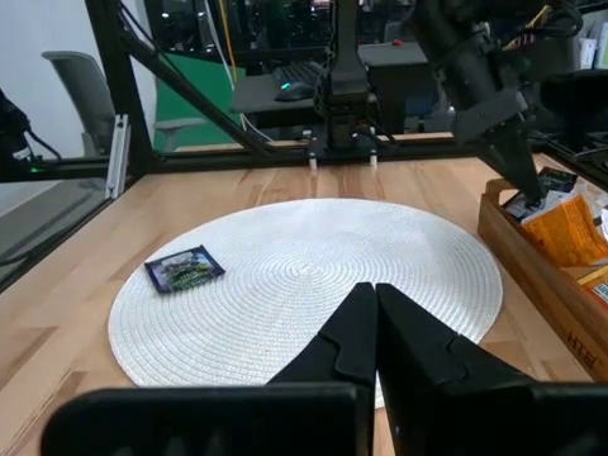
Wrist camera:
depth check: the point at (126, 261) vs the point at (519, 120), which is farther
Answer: point at (126, 261)
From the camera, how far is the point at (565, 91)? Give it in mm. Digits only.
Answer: 2379
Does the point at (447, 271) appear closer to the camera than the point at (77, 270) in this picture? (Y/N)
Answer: Y
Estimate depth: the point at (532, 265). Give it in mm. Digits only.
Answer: 341
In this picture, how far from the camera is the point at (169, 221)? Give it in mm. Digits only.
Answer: 576
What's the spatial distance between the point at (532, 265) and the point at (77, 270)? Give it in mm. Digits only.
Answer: 468
